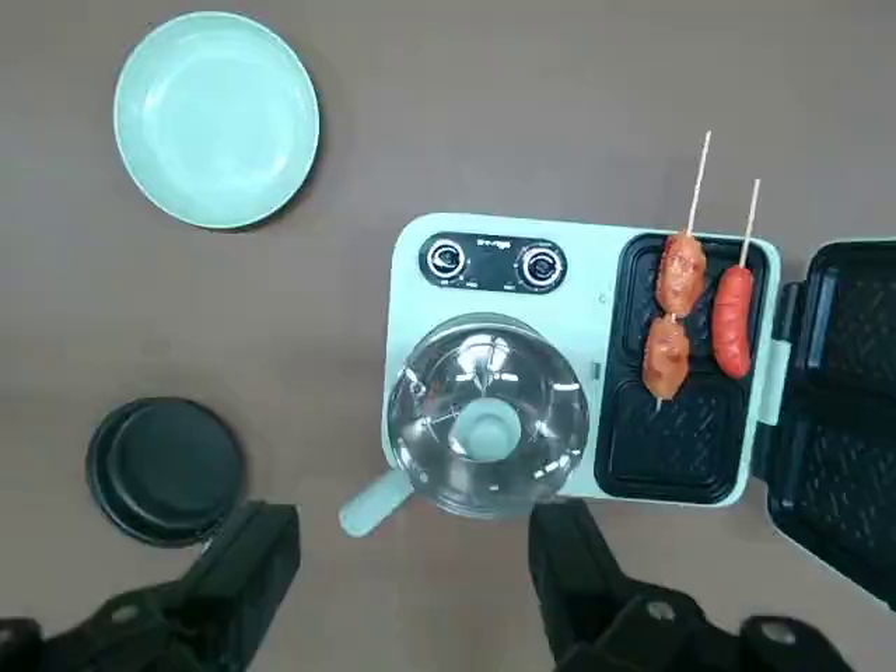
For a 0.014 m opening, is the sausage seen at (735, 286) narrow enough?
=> no
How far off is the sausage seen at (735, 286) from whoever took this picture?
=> about 0.480 m
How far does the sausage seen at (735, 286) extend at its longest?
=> about 0.098 m
